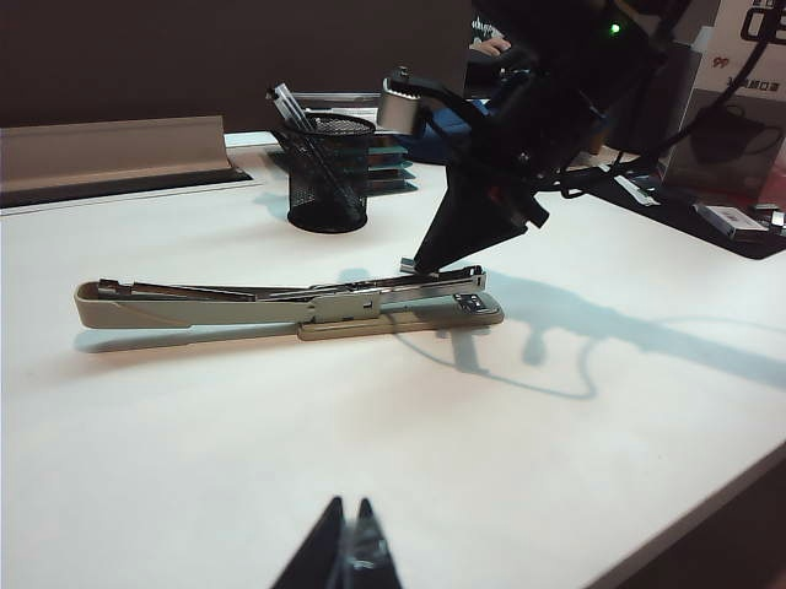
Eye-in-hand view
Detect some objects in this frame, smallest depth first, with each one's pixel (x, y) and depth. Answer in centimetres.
- beige long-arm stapler: [455, 298], 43.3 cm
- black mesh pen holder: [328, 162], 52.8 cm
- small white box: [732, 222], 61.4 cm
- printed cardboard box: [736, 151], 70.7 cm

